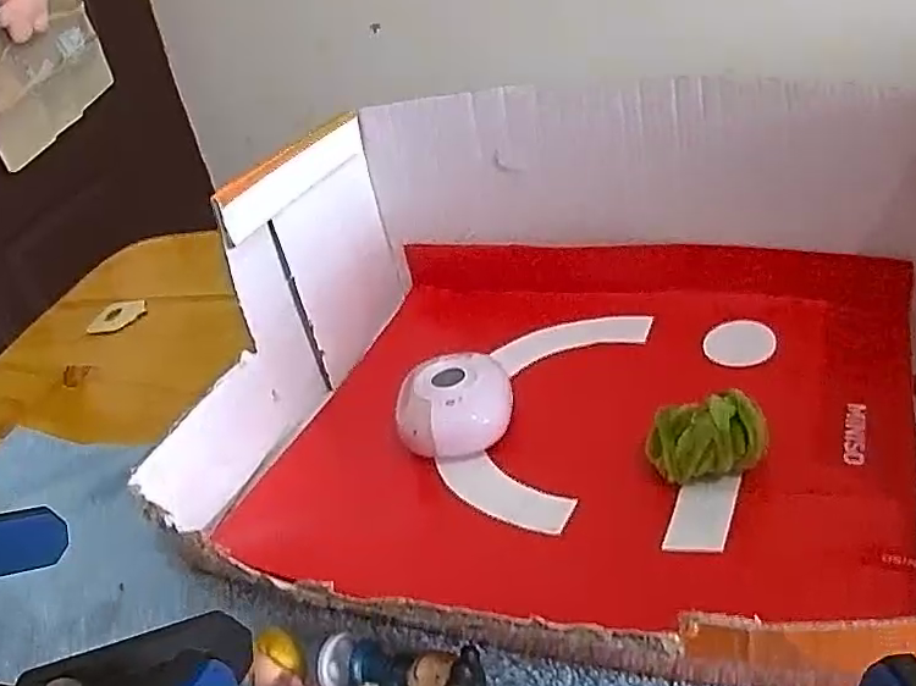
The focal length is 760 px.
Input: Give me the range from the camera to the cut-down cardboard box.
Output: 28.8 cm.
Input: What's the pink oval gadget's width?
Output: 4.5 cm.
